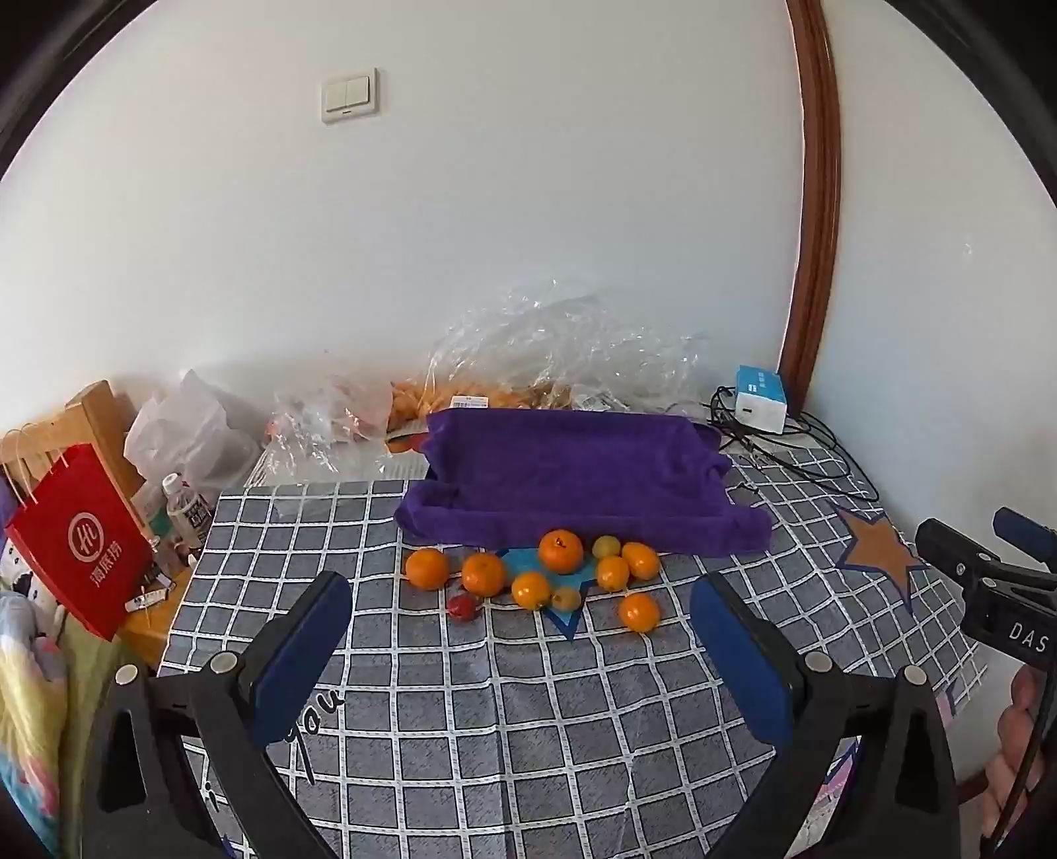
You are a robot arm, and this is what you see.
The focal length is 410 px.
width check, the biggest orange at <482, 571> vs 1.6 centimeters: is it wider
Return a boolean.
True

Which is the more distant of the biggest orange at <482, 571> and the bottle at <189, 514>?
The bottle

